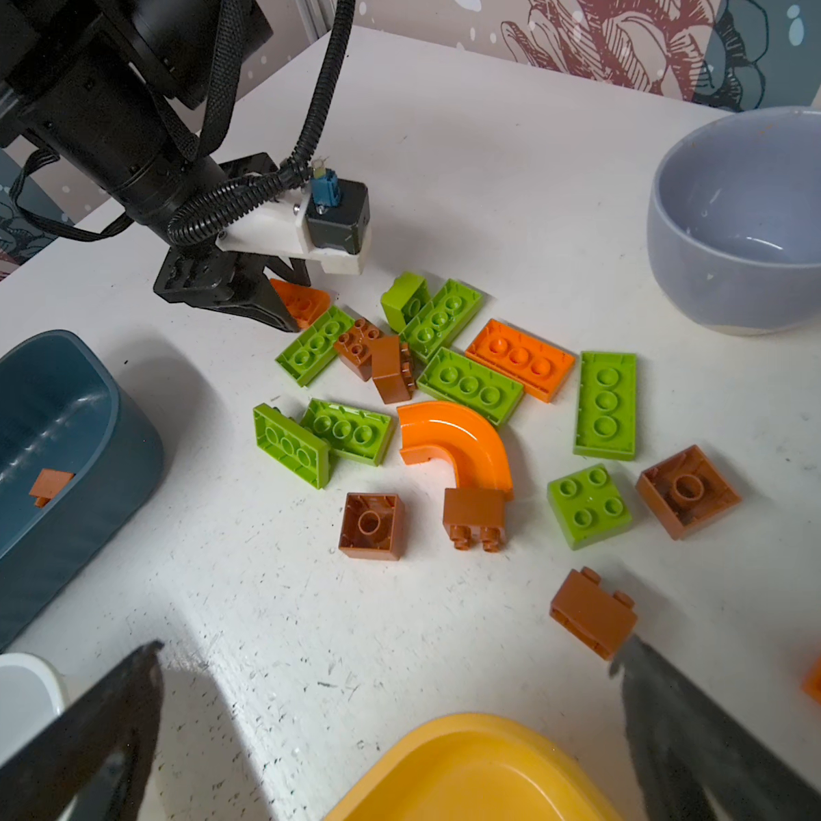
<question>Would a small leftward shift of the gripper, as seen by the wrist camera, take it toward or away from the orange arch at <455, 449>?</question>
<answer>away from</answer>
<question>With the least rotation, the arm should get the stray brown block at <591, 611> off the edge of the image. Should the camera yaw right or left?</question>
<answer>left</answer>
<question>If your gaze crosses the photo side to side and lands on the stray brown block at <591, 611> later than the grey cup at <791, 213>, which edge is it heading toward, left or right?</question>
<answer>left</answer>
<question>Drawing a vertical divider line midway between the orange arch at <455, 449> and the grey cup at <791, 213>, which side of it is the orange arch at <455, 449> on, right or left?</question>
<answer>left</answer>
